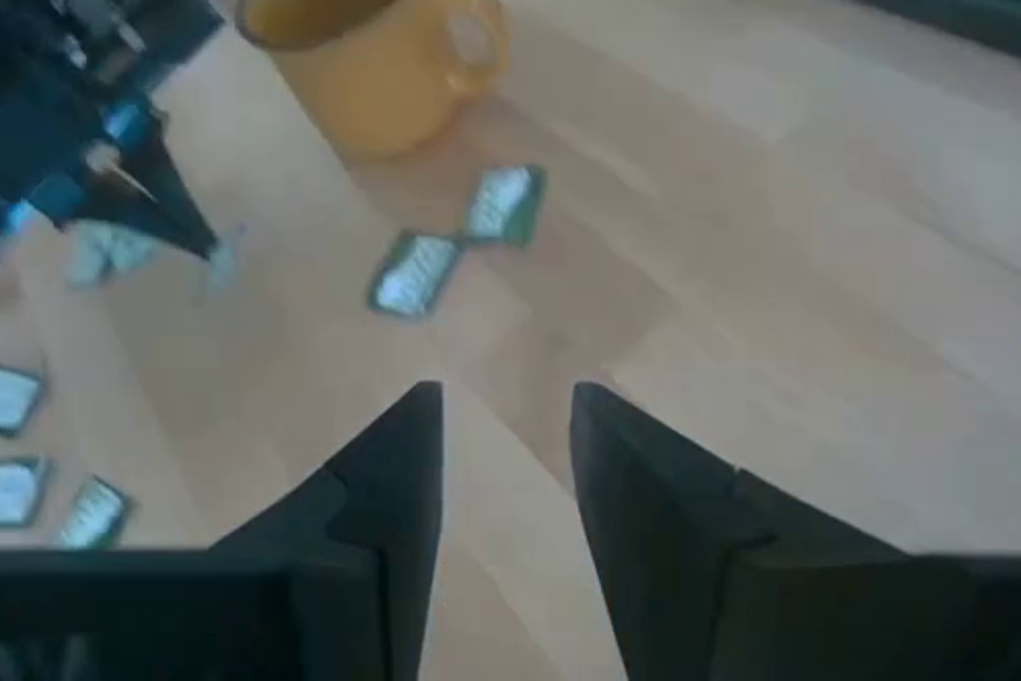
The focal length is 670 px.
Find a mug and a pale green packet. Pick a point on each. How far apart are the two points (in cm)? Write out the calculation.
Mug: at (346, 52), depth ≈ 33.9 cm
Pale green packet: at (423, 256), depth ≈ 35.6 cm
Offset in the image plane ≈ 10.9 cm
Depth offset = 35.6 − 33.9 = 1.7 cm
Total distance = √(offset in the image plane² + depth offset²) = √(10.9² + 1.7²) = 11.0 cm
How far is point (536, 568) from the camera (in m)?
0.261
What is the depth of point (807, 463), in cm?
24.8
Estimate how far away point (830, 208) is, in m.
0.297
